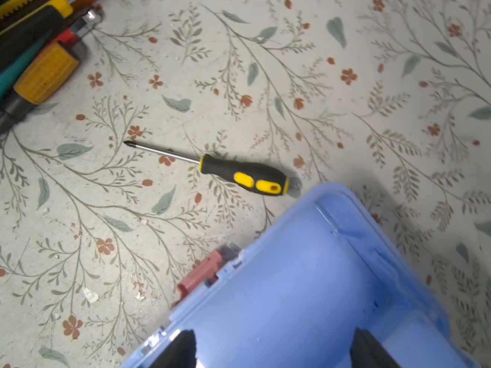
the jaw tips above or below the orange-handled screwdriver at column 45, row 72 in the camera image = below
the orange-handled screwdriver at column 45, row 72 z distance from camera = 9in
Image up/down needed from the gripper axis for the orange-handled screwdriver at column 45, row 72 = up
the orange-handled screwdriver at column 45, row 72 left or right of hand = left
